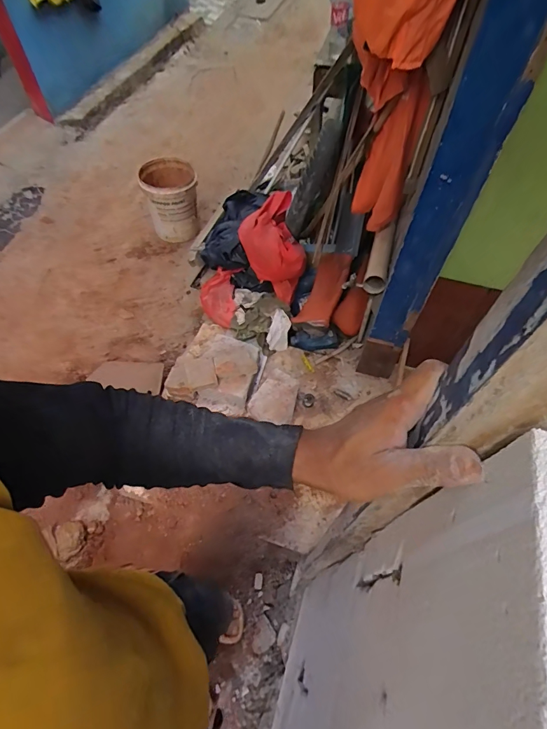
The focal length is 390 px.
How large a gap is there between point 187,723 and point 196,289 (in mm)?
1964

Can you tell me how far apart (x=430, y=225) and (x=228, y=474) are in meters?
0.994

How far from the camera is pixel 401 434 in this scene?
28.2cm

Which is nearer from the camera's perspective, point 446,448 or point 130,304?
point 446,448

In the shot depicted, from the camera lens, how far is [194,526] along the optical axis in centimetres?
131.8

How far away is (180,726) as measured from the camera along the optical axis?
0.312m

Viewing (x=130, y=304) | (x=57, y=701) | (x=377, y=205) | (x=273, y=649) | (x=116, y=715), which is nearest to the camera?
(x=57, y=701)

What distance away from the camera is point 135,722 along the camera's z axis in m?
0.237

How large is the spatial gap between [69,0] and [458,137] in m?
2.314

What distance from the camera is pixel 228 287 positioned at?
69.94 inches

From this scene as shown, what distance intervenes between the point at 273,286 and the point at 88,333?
0.955 metres

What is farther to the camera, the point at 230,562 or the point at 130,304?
the point at 130,304

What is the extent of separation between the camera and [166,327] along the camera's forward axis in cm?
196.1

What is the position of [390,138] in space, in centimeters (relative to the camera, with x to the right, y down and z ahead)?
(41.8, -80.5, 138.9)

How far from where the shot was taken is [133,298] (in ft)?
6.768

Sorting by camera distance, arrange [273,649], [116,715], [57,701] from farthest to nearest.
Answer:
[273,649] → [116,715] → [57,701]

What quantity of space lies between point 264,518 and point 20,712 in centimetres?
122.5

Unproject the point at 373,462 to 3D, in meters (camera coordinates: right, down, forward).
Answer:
(0.072, 0.071, 0.281)

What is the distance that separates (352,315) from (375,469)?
1.453m

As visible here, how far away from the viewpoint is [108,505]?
1514 mm

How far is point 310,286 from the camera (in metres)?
1.796

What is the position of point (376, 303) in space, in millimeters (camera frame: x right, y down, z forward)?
(404, -240, 1528)

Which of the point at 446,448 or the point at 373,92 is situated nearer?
the point at 446,448
